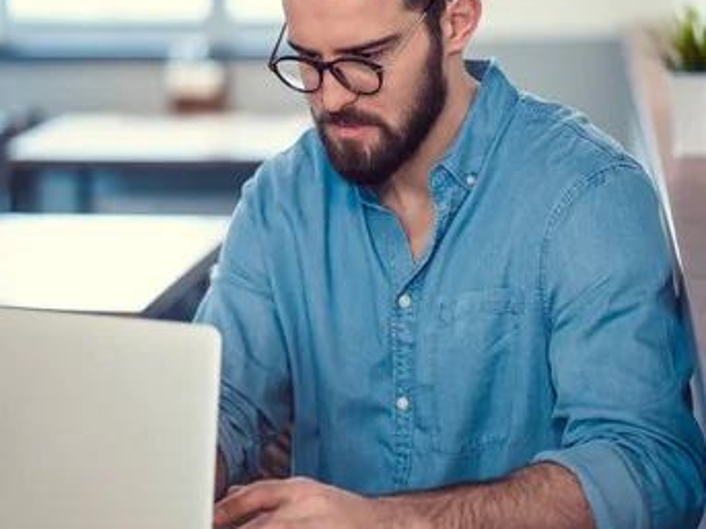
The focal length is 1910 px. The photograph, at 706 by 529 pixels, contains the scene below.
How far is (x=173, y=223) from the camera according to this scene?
447 centimetres

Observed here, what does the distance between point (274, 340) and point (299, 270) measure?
0.09 m

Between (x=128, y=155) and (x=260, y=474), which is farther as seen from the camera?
(x=128, y=155)

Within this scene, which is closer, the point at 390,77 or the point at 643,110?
the point at 390,77

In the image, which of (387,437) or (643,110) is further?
(643,110)

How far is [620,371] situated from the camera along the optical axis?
6.61ft

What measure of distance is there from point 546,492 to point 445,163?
0.52m

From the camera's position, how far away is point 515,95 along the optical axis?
234 cm

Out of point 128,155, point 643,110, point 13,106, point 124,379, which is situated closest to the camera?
point 124,379

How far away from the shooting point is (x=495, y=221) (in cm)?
221

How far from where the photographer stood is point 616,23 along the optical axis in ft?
25.0

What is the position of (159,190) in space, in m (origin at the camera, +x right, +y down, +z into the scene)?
(-0.78, -0.30, 7.67)

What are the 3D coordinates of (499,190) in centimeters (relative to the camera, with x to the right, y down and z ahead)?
(17, -9, 223)

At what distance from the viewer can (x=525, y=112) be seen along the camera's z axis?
231 cm

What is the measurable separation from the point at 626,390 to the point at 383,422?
1.20 ft

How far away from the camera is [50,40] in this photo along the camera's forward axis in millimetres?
7956

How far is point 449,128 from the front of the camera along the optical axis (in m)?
2.30

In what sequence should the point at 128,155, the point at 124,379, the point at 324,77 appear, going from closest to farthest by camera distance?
the point at 124,379 → the point at 324,77 → the point at 128,155

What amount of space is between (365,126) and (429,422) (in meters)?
0.36

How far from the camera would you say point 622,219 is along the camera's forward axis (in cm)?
214

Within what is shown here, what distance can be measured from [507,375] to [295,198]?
35 cm

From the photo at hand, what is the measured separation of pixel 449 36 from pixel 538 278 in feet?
1.04

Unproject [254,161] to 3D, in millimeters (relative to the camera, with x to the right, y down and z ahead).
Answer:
(-289, -301, 5590)
